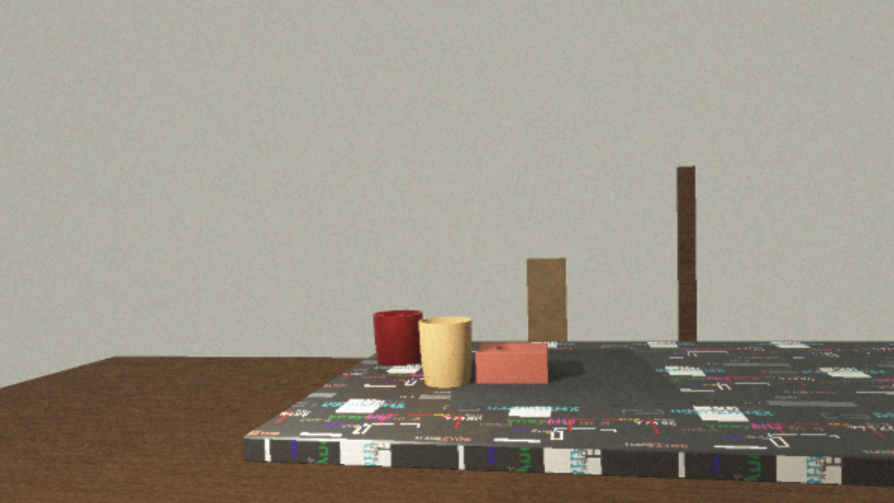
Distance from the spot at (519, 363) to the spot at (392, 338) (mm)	251
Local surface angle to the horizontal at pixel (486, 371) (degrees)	90
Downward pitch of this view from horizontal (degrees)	2
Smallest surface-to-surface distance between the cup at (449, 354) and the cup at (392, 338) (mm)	103
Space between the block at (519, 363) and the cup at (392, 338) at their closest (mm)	129
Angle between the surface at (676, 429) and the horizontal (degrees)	0
